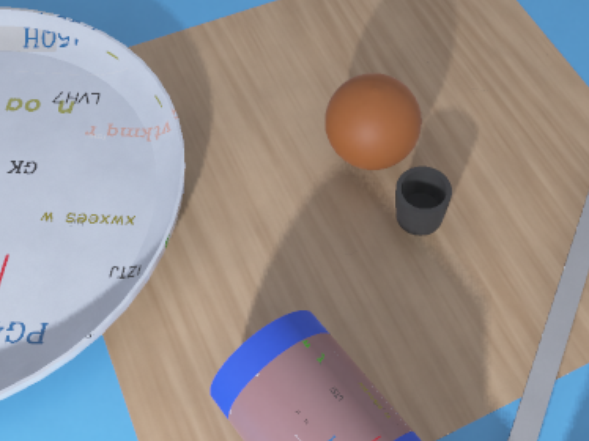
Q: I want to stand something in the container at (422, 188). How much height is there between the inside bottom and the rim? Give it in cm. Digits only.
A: 2
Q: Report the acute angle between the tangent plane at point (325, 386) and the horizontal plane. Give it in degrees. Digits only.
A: 14
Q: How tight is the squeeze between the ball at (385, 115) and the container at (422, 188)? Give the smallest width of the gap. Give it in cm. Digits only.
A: 1
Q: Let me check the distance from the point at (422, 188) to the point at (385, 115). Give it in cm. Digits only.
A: 5
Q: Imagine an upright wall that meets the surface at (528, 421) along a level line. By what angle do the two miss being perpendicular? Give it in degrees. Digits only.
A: 0
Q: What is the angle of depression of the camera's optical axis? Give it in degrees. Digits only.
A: 59
